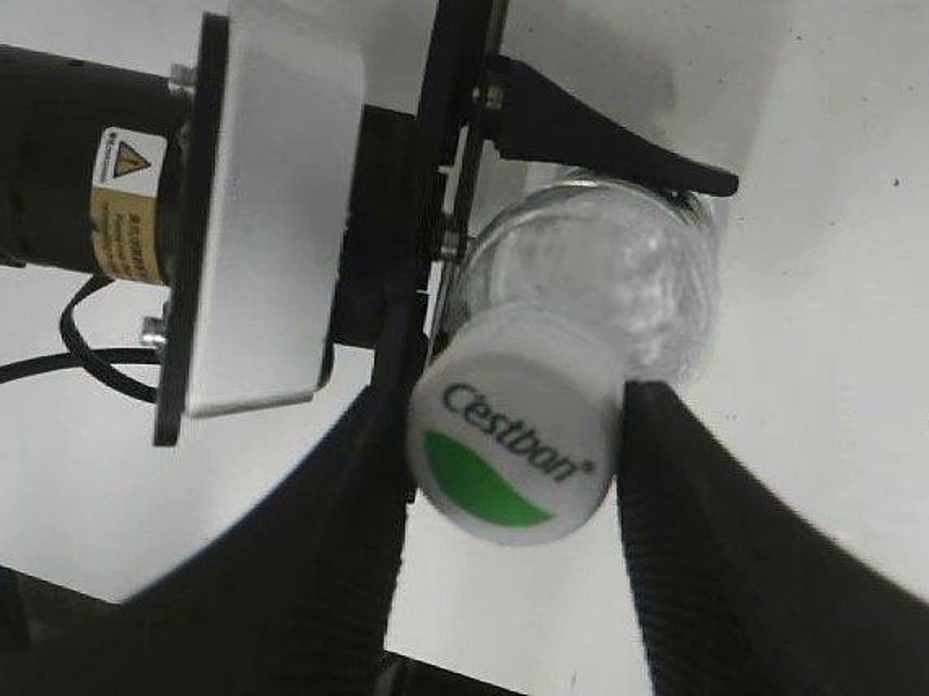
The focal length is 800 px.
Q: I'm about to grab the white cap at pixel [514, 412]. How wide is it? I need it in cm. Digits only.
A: 2.9
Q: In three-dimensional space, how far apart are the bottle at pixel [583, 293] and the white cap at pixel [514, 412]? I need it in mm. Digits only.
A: 63
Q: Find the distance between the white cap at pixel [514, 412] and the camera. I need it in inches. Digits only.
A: 4.2
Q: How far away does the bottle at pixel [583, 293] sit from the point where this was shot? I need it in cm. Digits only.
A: 16.7
